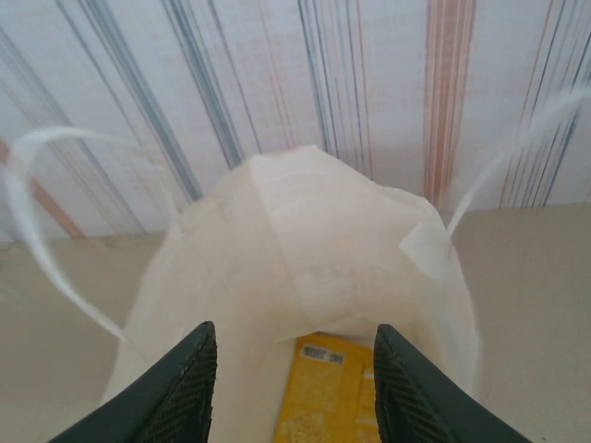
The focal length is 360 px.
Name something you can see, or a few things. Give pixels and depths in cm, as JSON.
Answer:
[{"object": "yellow packet", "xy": [323, 398], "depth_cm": 37.3}]

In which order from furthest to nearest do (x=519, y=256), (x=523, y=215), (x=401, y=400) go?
1. (x=523, y=215)
2. (x=519, y=256)
3. (x=401, y=400)

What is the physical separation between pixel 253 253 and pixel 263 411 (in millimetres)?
195

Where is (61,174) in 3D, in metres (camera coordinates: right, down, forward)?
(-0.358, -0.069, 0.557)

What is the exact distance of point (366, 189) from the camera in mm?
244

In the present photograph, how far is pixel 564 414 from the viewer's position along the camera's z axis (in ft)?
1.081

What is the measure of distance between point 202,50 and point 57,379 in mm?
449

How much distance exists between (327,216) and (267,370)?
0.230 metres

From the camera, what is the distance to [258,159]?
0.262 m

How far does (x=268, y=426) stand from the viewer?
1.227 ft

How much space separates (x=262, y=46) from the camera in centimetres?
38.7

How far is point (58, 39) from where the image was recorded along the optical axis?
406 millimetres

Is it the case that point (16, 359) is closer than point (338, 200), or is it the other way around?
point (338, 200)

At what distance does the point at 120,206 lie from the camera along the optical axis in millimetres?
592

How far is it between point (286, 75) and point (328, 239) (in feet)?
0.695

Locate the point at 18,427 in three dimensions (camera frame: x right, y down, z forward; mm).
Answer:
(-329, 249, 432)

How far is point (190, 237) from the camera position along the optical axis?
0.253m

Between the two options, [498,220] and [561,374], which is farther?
[498,220]
